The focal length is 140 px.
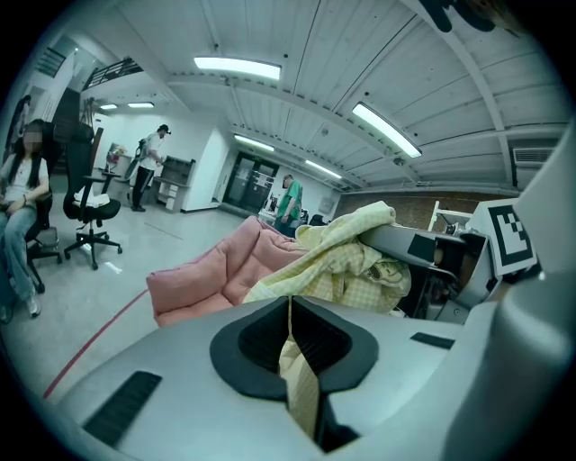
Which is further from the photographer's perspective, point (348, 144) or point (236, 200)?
point (236, 200)

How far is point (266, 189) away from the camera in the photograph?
462.2cm

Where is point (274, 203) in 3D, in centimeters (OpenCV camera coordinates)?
(-37.1, -69.0, 346.1)

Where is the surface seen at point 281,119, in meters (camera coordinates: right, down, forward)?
(-0.185, -2.549, 2.629)

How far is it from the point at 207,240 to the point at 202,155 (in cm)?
222.8

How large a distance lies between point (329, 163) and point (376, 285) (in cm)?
462.8

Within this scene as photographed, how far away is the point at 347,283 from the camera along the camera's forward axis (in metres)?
0.127

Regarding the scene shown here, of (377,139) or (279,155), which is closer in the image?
(377,139)

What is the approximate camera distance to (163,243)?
149.8cm

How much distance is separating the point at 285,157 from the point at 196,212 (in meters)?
3.275

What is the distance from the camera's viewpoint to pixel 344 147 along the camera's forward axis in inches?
112.83

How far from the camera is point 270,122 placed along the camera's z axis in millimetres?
2849

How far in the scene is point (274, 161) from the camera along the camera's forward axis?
4.409 m

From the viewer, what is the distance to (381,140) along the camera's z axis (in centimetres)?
201.8

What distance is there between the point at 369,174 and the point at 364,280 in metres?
4.487

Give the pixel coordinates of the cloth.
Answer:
[301,382]

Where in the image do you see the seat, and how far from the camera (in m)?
[229, 269], 0.728 m

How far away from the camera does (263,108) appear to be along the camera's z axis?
7.770 ft

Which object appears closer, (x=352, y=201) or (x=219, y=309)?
(x=219, y=309)
